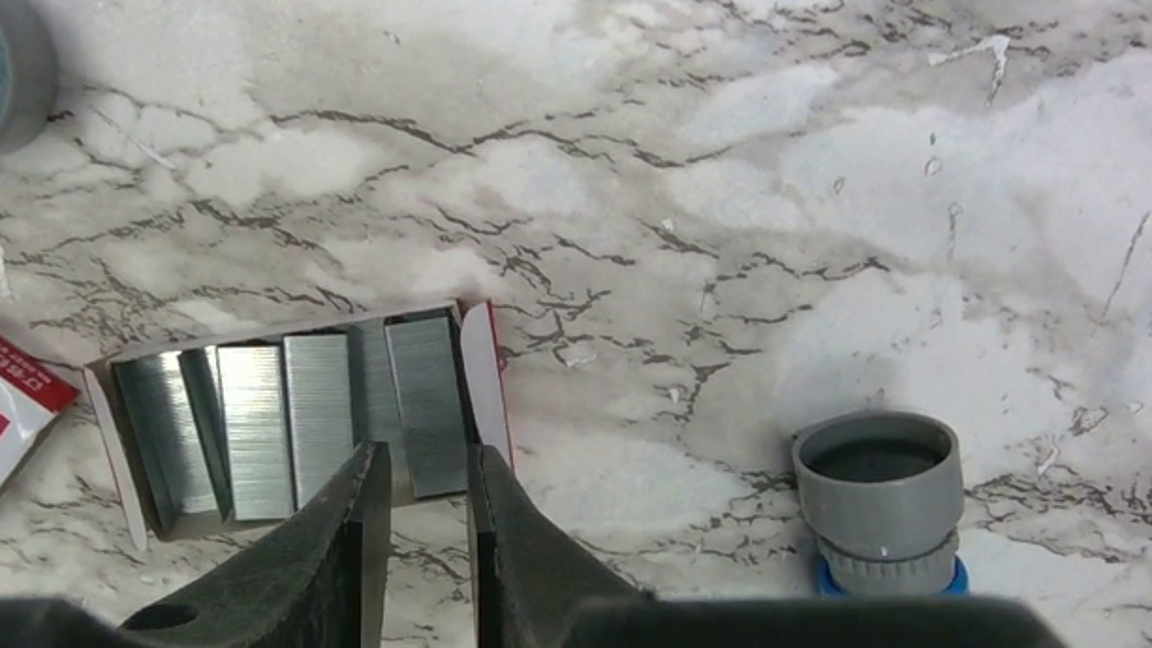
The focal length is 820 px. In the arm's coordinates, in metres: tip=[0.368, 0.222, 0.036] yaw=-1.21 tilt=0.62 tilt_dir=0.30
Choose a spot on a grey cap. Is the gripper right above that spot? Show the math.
Grey cap: at (874, 457)
Where the gripper would land: (432, 433)
Error right in the picture ≈ 0.088 m
Error up in the picture ≈ -0.005 m
Picture right, in the arm's axes = (cos(yaw), sin(yaw)) = (cos(-1.21), sin(-1.21)) = (0.353, -0.936)
Picture up, in the arm's axes = (-sin(yaw), cos(yaw)) = (0.936, 0.353)
Move = error right × picture right + error up × picture up = 0.088 × (0.353, -0.936) + (-0.005) × (0.936, 0.353) = (0.026, -0.084) m
Goal = tip + move = (0.368, 0.222) + (0.026, -0.084) = (0.394, 0.138) m
Length of the move = √(0.026² + (-0.084)²) = 0.088 m
Lined up (within 0.02 m)? 0.088 ≥ 0.02, so no
